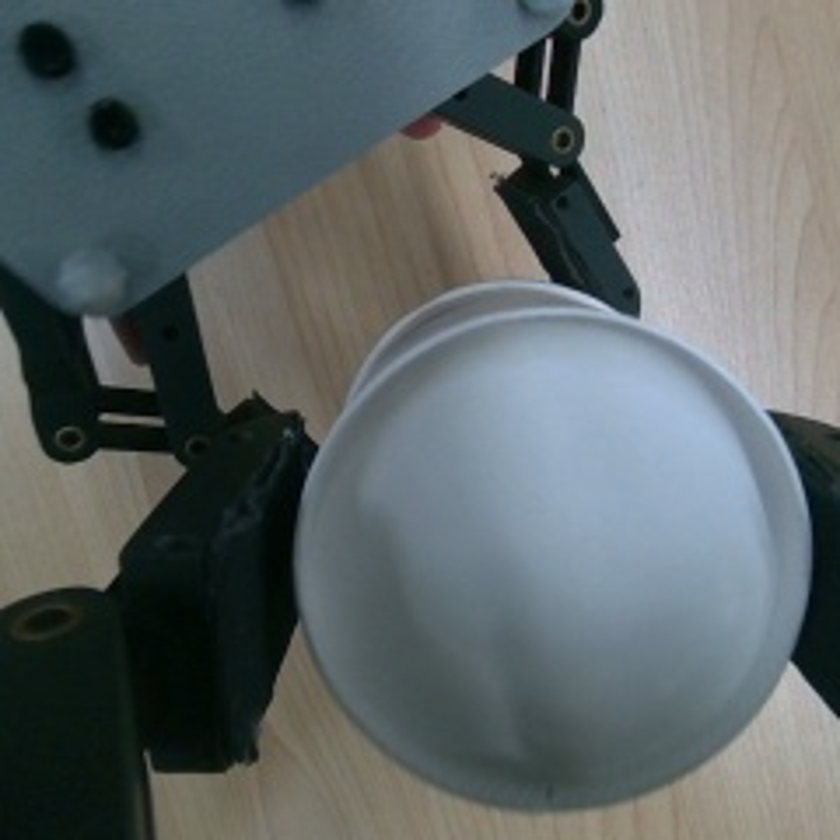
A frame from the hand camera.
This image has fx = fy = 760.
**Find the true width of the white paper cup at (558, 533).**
Best guess: 2.1 in.

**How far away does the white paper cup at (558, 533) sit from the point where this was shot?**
Its depth is about 3.1 in.

